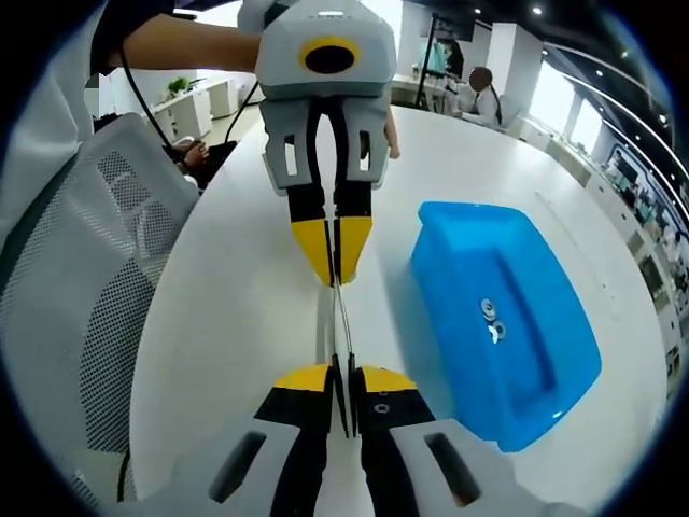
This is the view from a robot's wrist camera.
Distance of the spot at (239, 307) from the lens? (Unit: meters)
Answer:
0.153
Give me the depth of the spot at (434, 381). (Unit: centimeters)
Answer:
12.7
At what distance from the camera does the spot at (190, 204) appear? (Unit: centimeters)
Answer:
23.1
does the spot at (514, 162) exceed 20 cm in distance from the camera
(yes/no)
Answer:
Yes
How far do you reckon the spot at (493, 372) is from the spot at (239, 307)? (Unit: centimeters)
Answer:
16.7
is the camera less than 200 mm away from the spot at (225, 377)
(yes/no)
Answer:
Yes
